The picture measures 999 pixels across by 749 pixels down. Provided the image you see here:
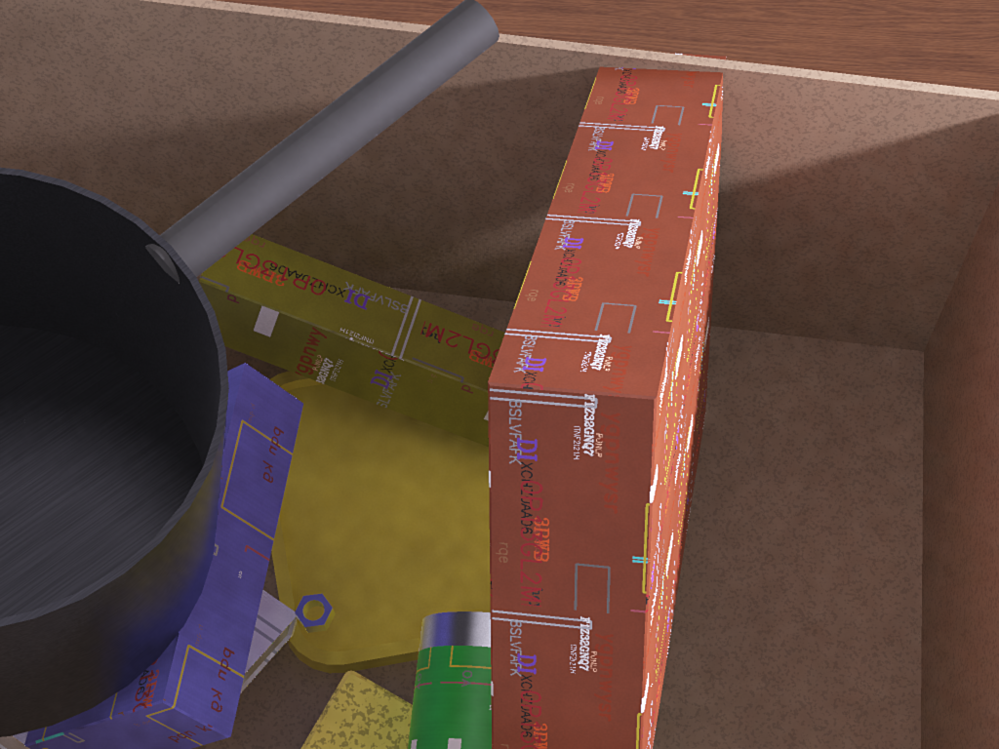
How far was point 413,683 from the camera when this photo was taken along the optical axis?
0.94 m

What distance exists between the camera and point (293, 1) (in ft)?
6.45

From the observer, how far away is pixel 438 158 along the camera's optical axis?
0.95m

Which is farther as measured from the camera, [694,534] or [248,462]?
[694,534]

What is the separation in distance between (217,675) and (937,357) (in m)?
0.43

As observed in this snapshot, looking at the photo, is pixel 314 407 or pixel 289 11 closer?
pixel 289 11

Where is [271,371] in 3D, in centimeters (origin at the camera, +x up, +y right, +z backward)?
(0.2, -12.3, -102.8)

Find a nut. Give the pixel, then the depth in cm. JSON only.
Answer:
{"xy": [312, 603], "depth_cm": 92.4}

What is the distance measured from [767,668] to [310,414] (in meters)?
0.27

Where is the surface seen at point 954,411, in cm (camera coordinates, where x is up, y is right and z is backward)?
(-1.8, 22.7, -95.0)

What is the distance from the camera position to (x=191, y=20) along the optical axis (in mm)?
882

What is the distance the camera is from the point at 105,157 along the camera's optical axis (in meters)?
0.98

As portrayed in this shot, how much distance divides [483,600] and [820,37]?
115.6 centimetres

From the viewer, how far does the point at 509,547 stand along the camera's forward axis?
0.67 meters

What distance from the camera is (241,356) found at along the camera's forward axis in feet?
3.38

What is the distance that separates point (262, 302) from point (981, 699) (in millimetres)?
390

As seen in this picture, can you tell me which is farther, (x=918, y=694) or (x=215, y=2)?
(x=918, y=694)

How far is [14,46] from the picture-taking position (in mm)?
914
